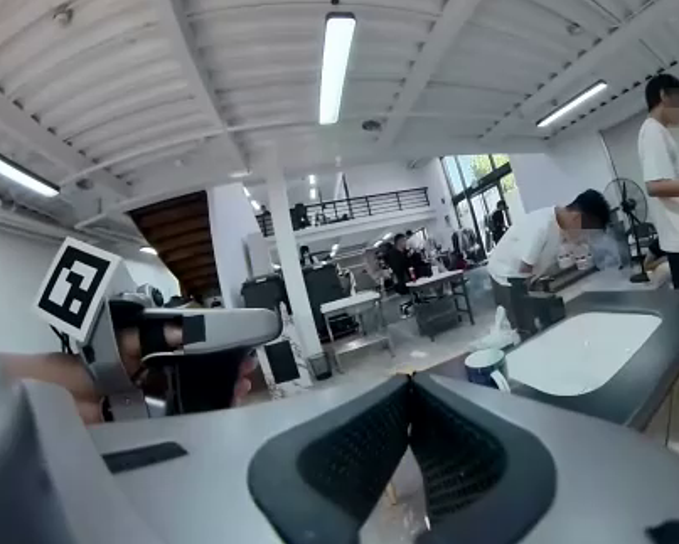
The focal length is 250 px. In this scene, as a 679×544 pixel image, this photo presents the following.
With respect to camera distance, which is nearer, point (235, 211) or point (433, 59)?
point (433, 59)

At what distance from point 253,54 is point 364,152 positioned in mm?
2065

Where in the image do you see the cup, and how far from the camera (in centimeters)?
(486, 369), 37.5 centimeters

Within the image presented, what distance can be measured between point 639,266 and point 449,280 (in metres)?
3.283

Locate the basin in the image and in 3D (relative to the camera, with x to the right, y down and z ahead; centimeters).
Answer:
(585, 344), at (56.4, 19.4, 41.4)

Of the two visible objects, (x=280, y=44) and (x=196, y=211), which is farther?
(x=196, y=211)

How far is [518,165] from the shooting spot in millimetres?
4197

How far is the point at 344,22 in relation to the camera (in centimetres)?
118.0

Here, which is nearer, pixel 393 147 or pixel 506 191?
pixel 393 147

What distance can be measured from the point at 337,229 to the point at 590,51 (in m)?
4.514

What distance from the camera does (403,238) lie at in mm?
3766

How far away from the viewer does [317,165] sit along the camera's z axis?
340.8 centimetres

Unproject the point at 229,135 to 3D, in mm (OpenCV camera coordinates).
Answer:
(-1228, -1391, 2537)

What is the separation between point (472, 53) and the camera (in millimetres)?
1711

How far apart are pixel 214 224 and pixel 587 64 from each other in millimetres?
5042

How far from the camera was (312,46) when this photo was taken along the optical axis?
1674 mm

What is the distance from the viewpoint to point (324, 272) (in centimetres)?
358.1

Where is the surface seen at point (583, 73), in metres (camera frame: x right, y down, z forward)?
(2.671, -2.367, 1.525)

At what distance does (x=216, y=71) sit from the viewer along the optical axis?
177.7 cm
